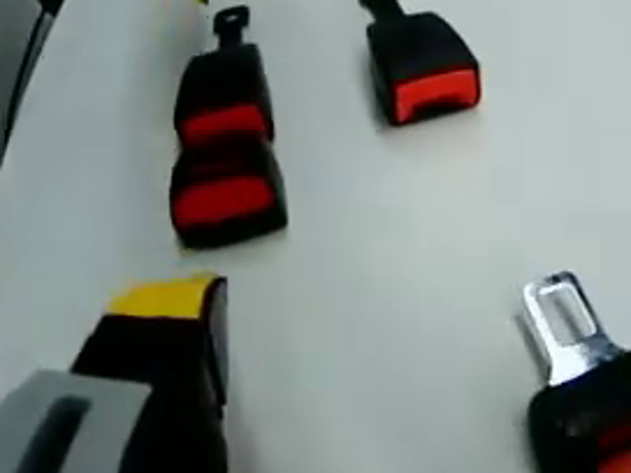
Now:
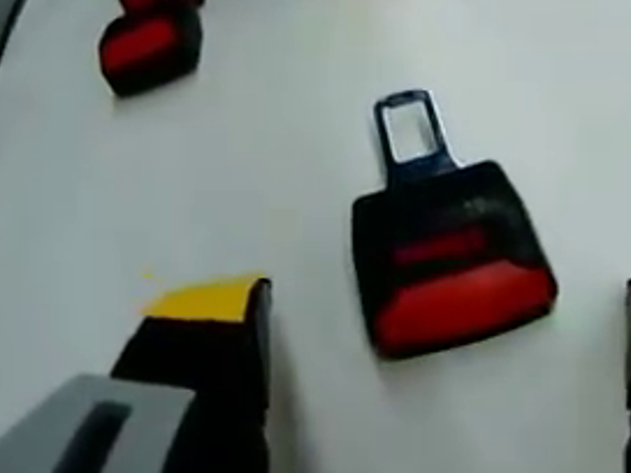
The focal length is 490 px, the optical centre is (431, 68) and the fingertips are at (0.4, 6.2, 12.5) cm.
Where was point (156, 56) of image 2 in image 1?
[245, 216]
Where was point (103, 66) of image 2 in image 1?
[174, 216]
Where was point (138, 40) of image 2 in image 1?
[222, 195]
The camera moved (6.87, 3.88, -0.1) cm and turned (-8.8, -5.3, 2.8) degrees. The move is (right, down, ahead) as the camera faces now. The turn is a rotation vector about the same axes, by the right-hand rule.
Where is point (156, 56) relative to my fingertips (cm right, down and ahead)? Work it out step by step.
In image 1: (245, 216)
Lens distortion: too large to triangulate
Estimated depth: about 20.0 cm
Right of the camera: about -12.7 cm
Down from the camera: about -0.6 cm
Offset = (right, down, depth) - fingertips = (-12.7, -0.6, 20.0) - (0.4, 6.2, 12.5) = (-13.1, -6.8, 7.5) cm
Between the fingers? no
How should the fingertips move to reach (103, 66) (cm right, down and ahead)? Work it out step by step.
In image 1: (174, 216)
Lens distortion: too large to triangulate
Estimated depth: about 19.5 cm
Right of the camera: about -15.6 cm
Down from the camera: about -0.1 cm
Offset = (right, down, depth) - fingertips = (-15.6, -0.1, 19.5) - (0.4, 6.2, 12.5) = (-16.0, -6.3, 7.0) cm
Between the fingers? no
